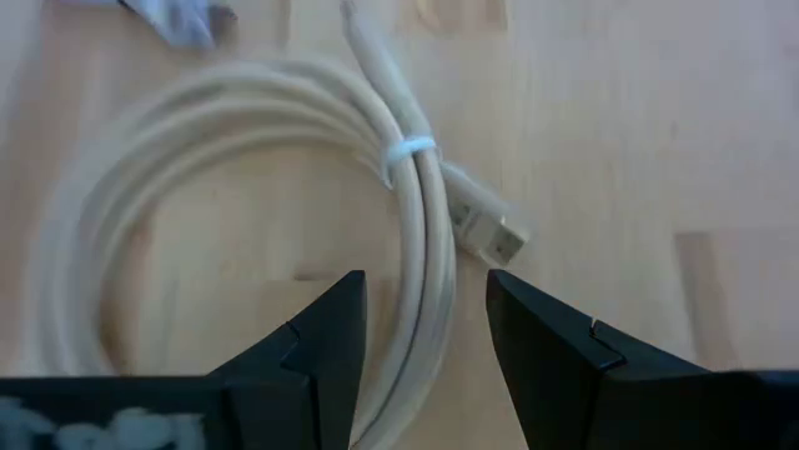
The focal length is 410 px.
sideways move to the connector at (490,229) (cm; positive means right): +1.7
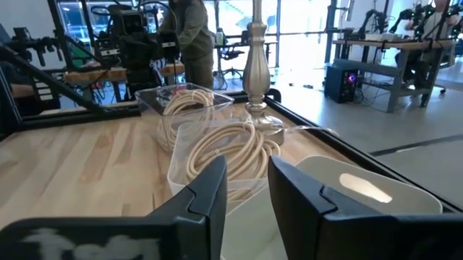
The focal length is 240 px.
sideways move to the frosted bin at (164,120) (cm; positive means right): -13.3
